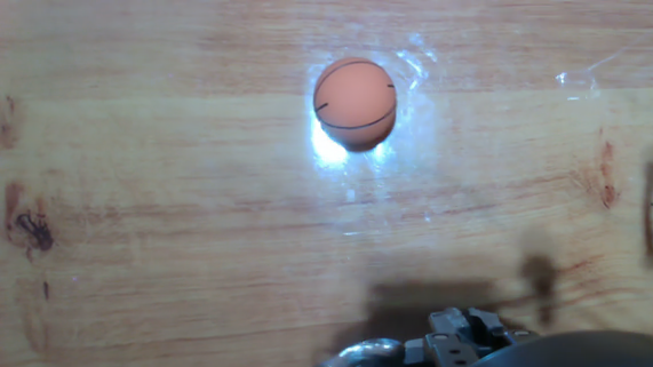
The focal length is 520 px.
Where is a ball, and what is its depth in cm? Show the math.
Location: (355, 96)
Opposite edges: (313, 104), (396, 104)
Apparent size = 396 - 313 = 83 px
Real size ≈ 5.7 cm
Depth = focal length × real size / apparent size = 520 × 5.7 / 83 = 35.7 cm
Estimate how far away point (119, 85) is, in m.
0.401
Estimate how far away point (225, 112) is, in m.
0.402
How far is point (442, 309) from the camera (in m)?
0.406
